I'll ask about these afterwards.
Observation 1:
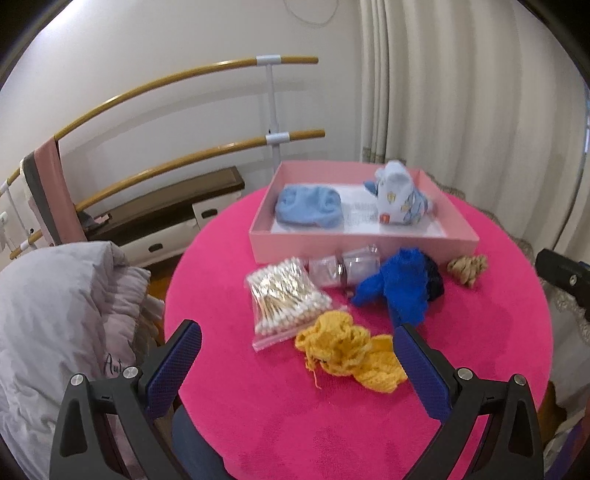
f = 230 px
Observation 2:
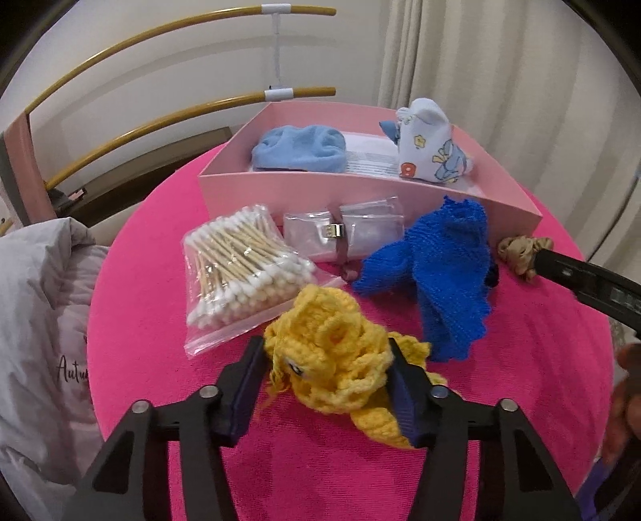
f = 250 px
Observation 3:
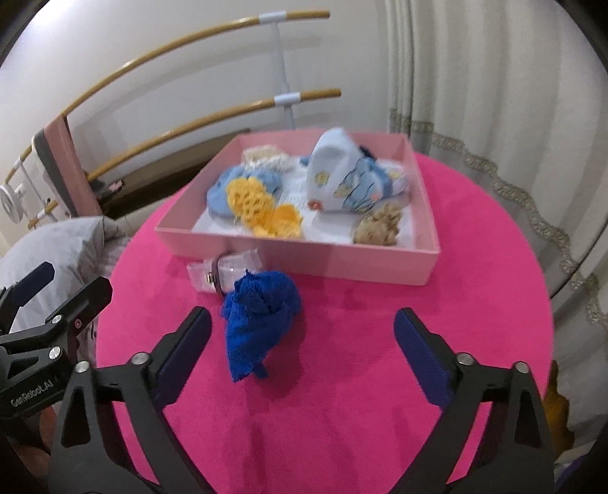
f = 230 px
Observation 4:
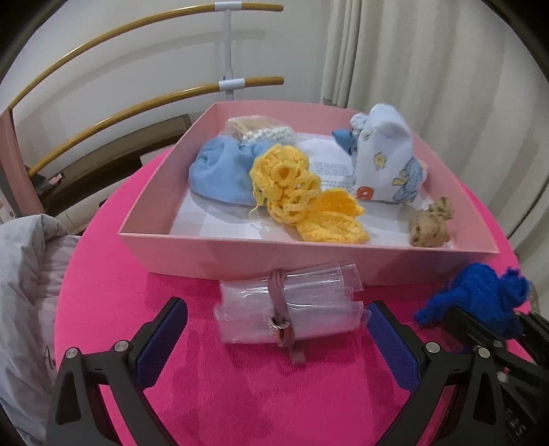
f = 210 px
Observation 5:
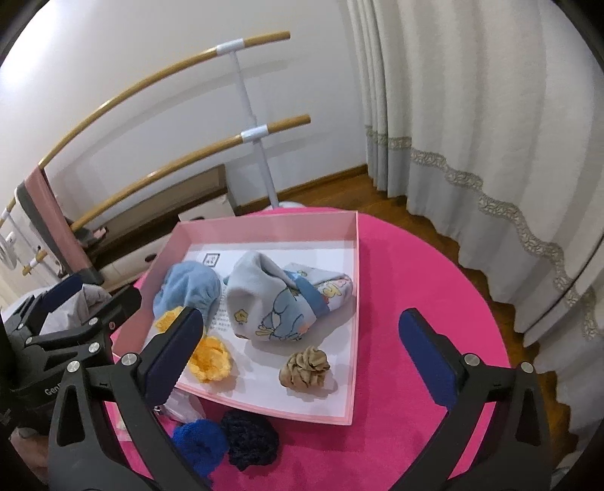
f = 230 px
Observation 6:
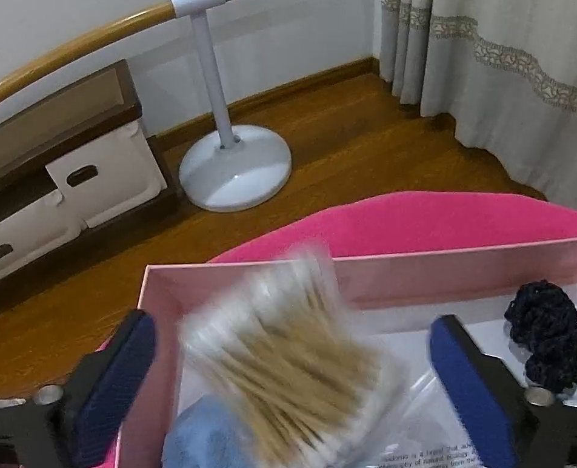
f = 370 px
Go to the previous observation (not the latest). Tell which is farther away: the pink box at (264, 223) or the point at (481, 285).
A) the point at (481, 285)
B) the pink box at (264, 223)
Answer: A
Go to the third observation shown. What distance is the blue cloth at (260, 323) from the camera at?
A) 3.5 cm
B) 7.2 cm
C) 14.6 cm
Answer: C
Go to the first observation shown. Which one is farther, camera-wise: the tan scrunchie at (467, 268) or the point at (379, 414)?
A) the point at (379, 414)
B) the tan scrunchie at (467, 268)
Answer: B
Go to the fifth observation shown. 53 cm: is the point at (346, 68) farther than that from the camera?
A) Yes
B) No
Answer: A
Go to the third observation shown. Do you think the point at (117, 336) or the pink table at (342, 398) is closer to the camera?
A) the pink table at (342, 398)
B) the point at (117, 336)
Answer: A
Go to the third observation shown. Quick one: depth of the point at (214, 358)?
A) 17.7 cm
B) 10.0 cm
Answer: A
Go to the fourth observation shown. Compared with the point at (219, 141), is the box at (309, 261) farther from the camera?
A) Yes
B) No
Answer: B
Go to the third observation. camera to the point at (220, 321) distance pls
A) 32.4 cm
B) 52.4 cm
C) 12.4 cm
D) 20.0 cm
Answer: D
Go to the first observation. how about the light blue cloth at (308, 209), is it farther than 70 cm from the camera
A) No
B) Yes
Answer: A
